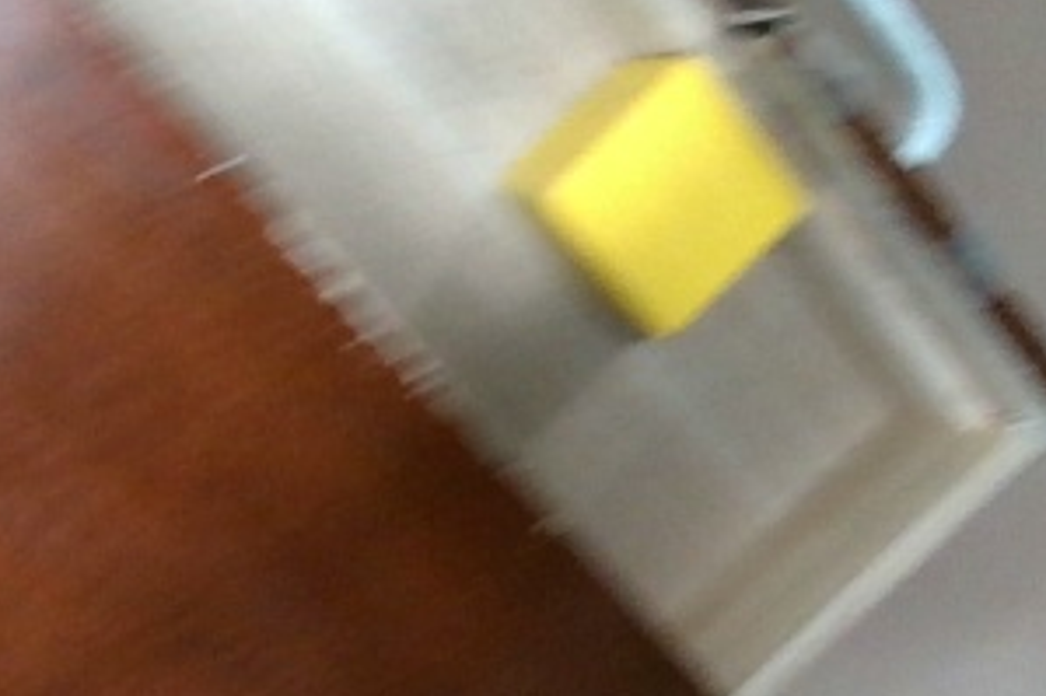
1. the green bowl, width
This photo doesn't show any green bowl.
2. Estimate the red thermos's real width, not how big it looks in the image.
I can't see the red thermos here.
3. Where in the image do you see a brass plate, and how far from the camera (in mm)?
The camera can't see the brass plate from here.
